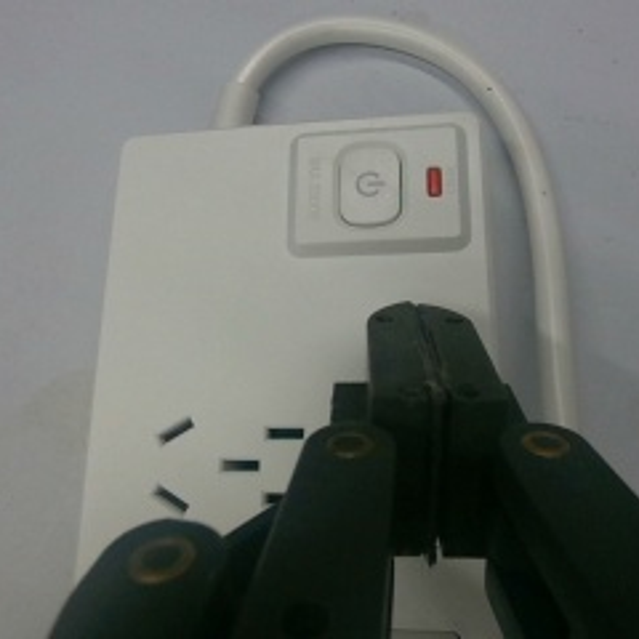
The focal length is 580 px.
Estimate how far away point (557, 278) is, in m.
0.13
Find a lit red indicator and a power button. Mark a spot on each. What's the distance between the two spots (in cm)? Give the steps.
Lit red indicator: at (435, 177), depth ≈ 12.3 cm
Power button: at (366, 187), depth ≈ 12.4 cm
Difference in the image plane ≈ 1.5 cm
Depth difference = 12.4 - 12.3 = 0.1 cm
Straight-line distance = √(difference in the image plane² + depth difference²) = √(1.5² + 0.1²) = 1.5 cm
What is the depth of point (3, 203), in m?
0.17
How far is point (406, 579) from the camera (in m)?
0.10
